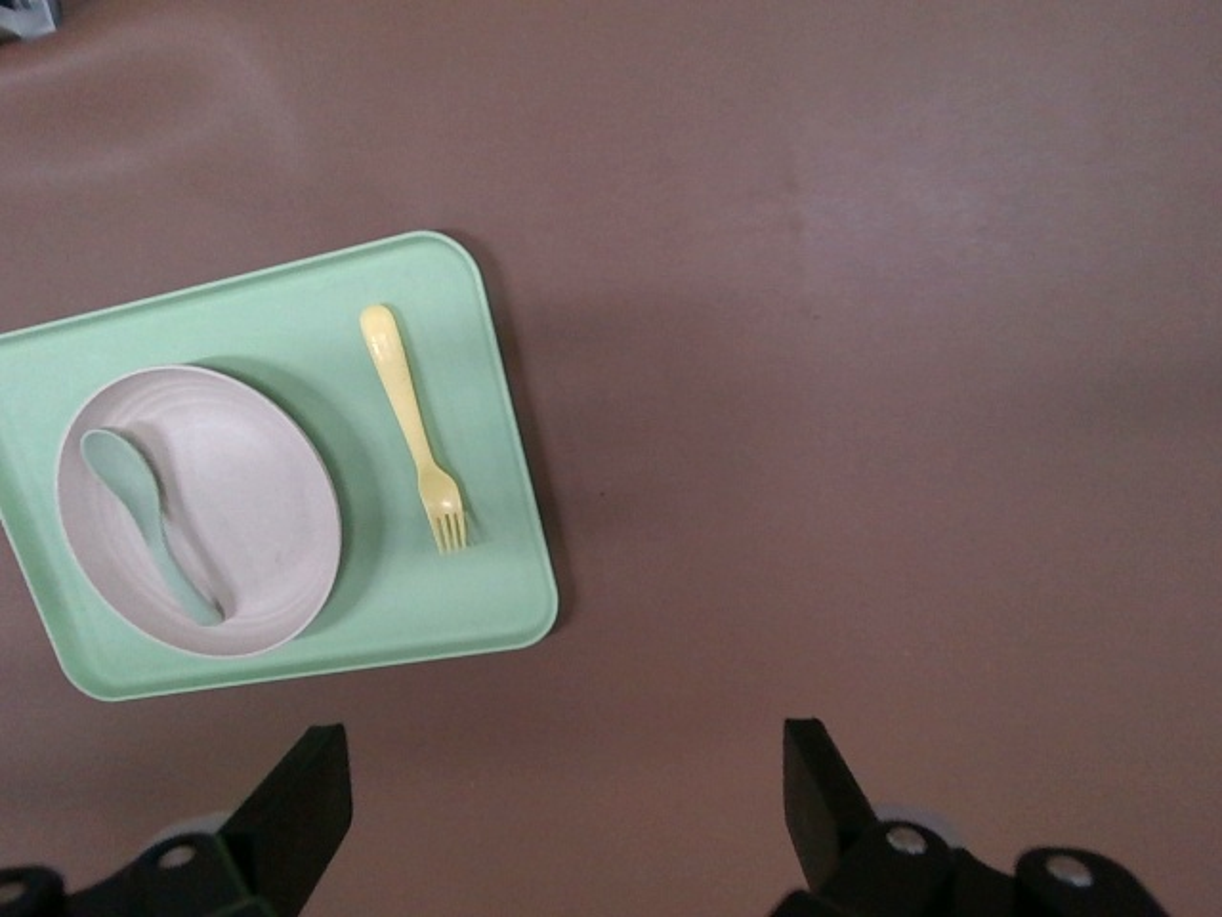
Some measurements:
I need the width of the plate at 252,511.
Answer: 198 millimetres.
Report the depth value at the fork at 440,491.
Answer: 468 millimetres.
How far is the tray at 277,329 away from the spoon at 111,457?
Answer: 145 millimetres.
